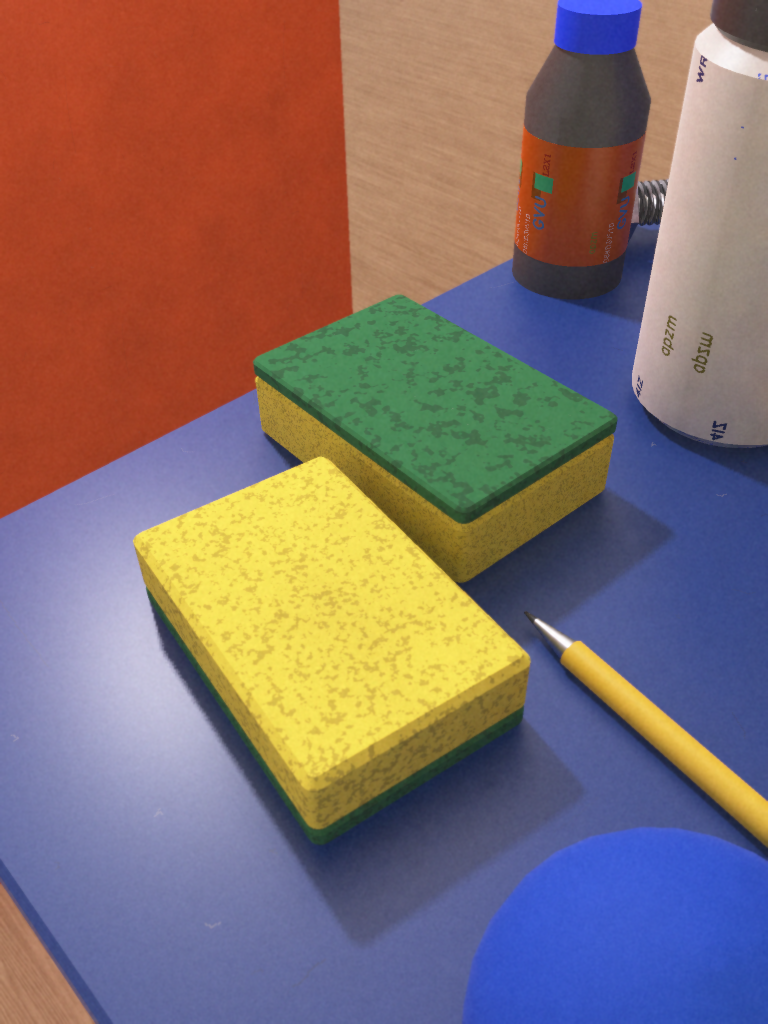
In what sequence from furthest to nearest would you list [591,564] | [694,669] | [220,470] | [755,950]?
1. [220,470]
2. [591,564]
3. [694,669]
4. [755,950]

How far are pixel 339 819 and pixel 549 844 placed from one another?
0.157 ft

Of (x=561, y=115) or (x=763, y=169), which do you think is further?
(x=561, y=115)

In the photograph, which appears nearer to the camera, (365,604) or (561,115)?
(365,604)

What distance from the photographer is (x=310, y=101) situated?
29.38 inches

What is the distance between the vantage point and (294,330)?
85.7cm

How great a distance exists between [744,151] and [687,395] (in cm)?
8.0

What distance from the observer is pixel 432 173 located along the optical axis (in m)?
2.233

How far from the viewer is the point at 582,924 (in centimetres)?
13.8

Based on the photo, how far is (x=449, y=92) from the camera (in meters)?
2.648

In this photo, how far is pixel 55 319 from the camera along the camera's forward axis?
2.239 ft

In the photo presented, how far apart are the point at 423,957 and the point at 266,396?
0.182 m

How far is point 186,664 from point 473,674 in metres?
0.082

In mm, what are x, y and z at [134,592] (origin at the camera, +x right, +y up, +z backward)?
(-72, -23, -274)

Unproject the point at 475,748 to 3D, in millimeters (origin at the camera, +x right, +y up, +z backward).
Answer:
(22, -58, -230)

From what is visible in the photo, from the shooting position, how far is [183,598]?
23.7cm

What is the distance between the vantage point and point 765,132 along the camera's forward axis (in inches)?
9.76
